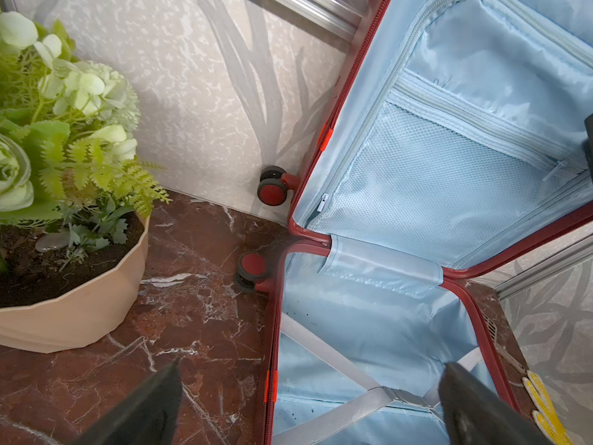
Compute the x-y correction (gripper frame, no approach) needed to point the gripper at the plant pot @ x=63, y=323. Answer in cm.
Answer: 23.7cm left, 9.9cm down
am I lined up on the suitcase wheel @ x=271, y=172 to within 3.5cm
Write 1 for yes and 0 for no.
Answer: 0
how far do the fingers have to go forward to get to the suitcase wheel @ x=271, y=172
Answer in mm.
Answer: 431mm
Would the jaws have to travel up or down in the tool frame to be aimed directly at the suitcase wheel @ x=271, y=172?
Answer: down
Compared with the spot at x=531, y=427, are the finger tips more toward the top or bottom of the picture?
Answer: top
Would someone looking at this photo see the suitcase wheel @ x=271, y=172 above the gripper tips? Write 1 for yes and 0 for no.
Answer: 1
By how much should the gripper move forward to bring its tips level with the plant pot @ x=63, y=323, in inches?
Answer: 4.8in
